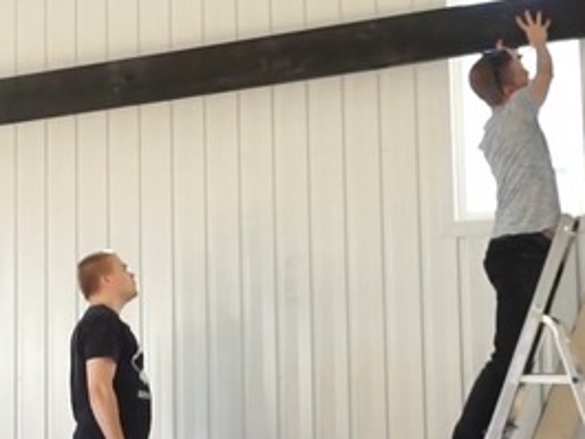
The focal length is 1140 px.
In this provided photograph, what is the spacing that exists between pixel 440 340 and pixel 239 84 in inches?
57.4

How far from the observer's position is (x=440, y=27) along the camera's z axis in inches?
196

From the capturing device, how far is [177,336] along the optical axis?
5.39 metres

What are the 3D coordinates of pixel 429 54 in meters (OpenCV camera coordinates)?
(0.57, -0.71, 5.00)

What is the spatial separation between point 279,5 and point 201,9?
0.38m

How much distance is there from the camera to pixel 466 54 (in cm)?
496

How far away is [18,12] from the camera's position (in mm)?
5810

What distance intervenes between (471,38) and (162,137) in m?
1.53

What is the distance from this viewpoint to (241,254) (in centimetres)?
536

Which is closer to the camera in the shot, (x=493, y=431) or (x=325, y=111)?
(x=493, y=431)

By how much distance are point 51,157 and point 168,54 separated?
2.75 feet

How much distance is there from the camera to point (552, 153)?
204 inches

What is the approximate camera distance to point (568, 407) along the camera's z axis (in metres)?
4.72

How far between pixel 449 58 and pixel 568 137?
623 mm

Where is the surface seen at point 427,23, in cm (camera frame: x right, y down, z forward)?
(56, -84, 501)

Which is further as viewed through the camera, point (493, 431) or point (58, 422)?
point (58, 422)

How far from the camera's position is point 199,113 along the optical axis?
5.48 meters

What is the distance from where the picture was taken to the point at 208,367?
17.5 feet

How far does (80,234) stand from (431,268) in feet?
5.62

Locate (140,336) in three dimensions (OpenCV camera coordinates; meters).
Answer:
(-0.73, 0.56, 5.43)
